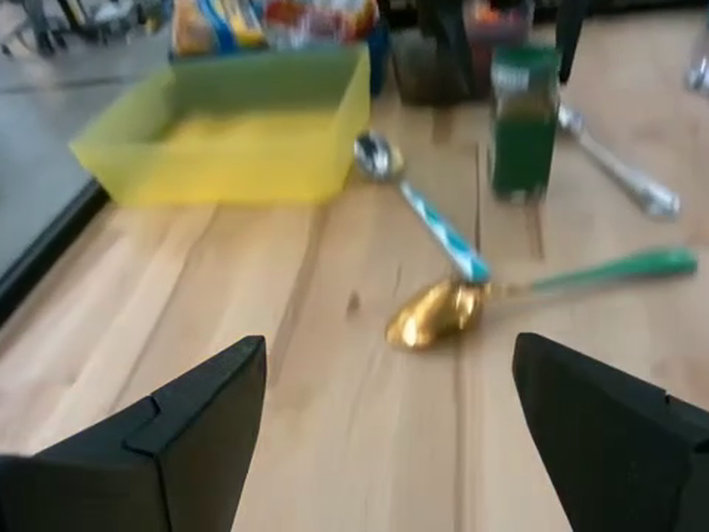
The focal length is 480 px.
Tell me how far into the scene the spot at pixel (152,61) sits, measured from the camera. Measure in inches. Roughly 133.2 inches from the viewpoint.
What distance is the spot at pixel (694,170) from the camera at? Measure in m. 0.368 metres, roughly.
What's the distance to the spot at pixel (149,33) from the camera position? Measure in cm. The depth is 390.5 centimetres.
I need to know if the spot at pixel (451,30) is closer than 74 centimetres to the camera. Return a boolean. true
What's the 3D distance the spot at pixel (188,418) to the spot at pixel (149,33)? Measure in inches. I'd say 181.6 inches.
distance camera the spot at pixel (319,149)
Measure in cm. About 37.7 centimetres.
